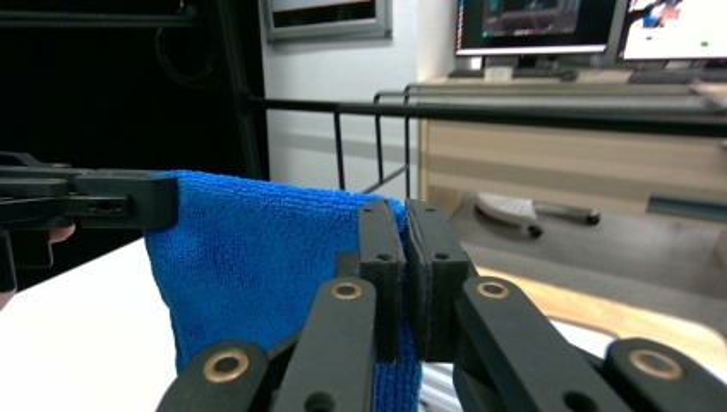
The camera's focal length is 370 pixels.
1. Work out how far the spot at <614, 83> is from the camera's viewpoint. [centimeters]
122.2
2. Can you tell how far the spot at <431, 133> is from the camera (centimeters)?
155.3
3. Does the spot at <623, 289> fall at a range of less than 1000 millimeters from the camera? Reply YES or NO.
NO
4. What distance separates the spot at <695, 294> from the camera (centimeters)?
136.2
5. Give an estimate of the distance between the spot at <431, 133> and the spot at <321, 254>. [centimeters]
149.3
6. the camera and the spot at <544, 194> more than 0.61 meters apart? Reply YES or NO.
YES
